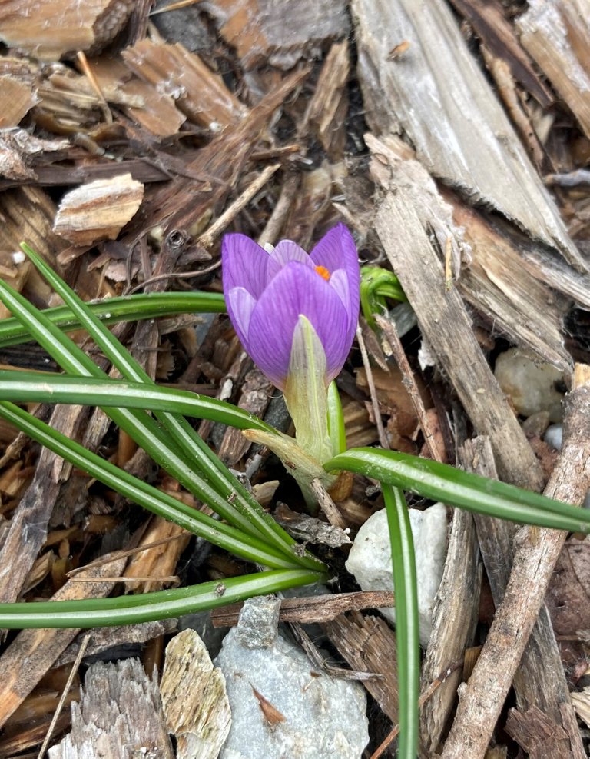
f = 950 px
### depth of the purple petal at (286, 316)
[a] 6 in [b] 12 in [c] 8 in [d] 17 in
c

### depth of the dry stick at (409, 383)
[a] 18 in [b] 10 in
b

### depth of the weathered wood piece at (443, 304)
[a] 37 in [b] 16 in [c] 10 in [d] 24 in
c

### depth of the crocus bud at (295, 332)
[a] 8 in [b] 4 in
a

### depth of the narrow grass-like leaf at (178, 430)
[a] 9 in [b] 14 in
a

